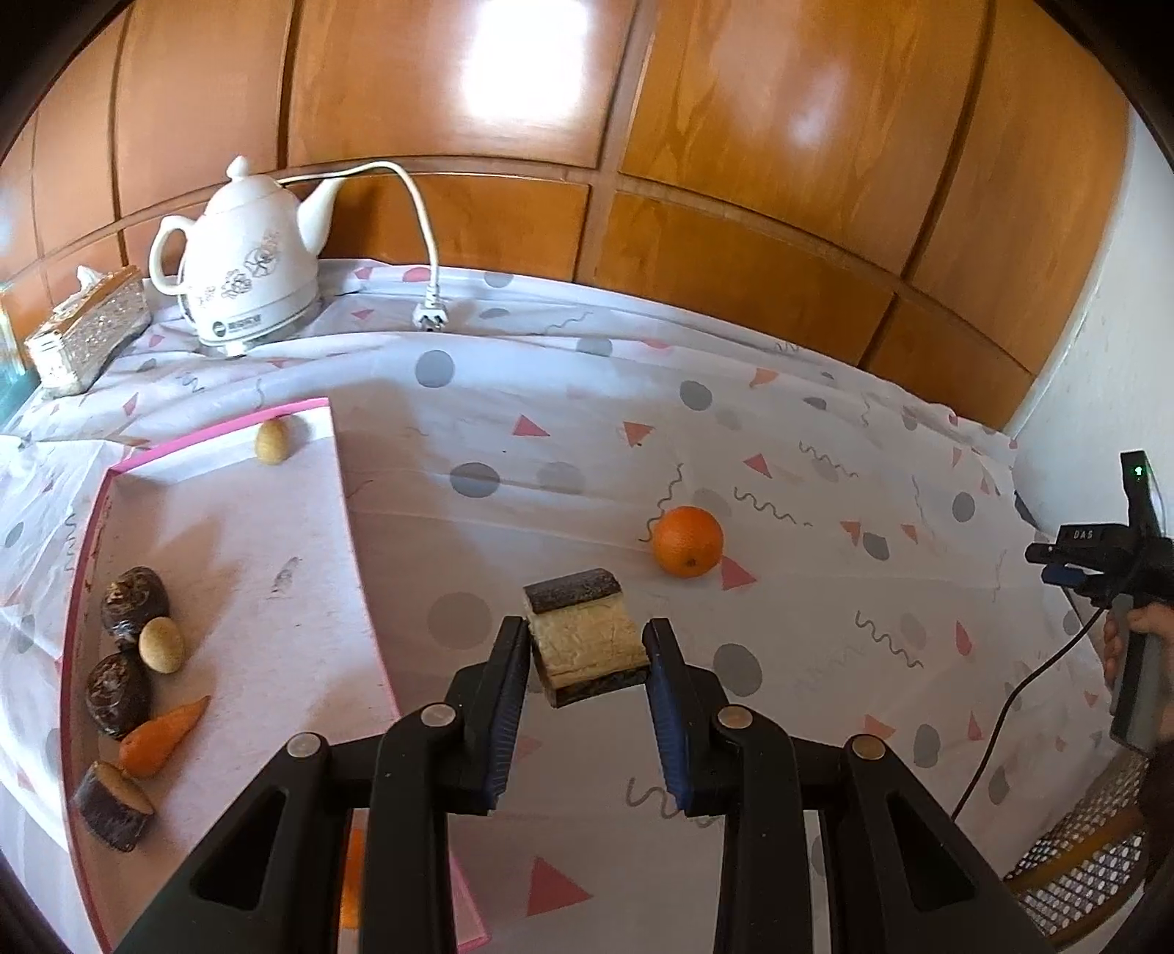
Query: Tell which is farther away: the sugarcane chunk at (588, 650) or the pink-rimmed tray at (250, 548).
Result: pink-rimmed tray
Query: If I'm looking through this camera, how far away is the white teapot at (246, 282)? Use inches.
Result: 11.1
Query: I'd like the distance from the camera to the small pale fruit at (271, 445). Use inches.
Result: 8.9
